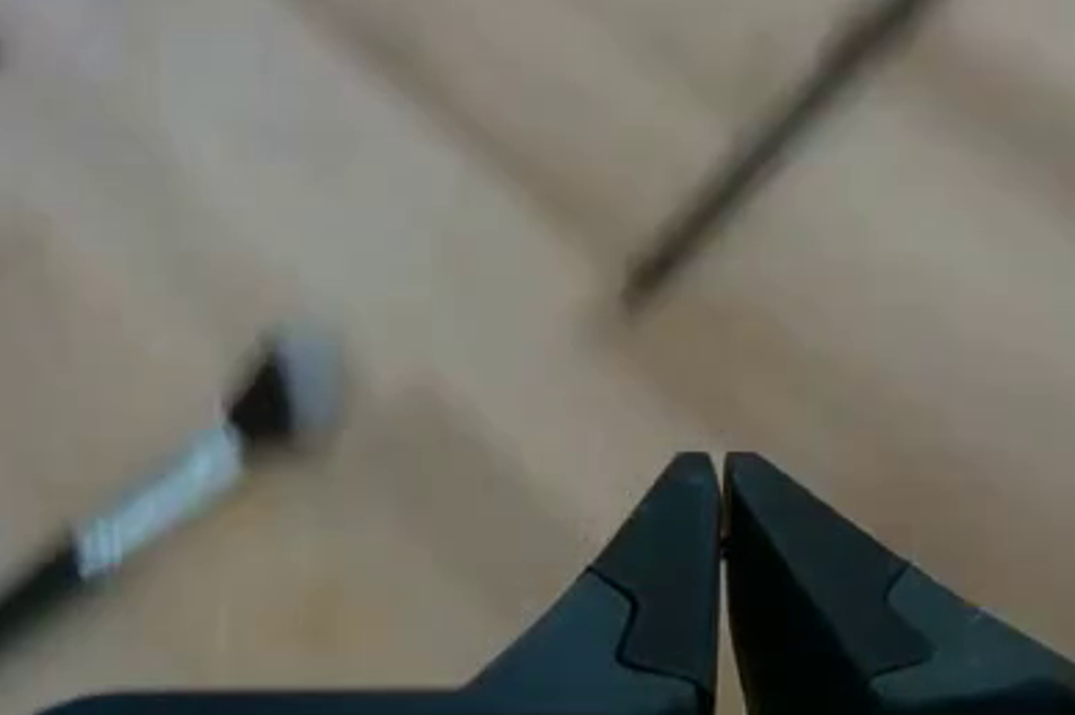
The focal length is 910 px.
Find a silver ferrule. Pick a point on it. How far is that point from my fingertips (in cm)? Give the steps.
Where the fingertips would meet: at (735, 497), depth ≈ 10.9 cm
Silver ferrule: at (200, 478), depth ≈ 21.4 cm
Forward = object depth − fingertip depth = 21.4 − 10.9 = 10.5 cm
Right of the fingertips ≈ -11.7 cm
Down from the fingertips ≈ 1.4 cm
Straight-line distance = √(forward² + right² + down²) = √(10.5² + (-11.7)² + 1.4²) = 15.8 cm
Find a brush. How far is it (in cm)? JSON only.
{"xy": [281, 417], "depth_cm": 21.2}
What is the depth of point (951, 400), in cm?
17.5
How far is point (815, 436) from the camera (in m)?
0.180
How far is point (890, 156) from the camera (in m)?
0.187
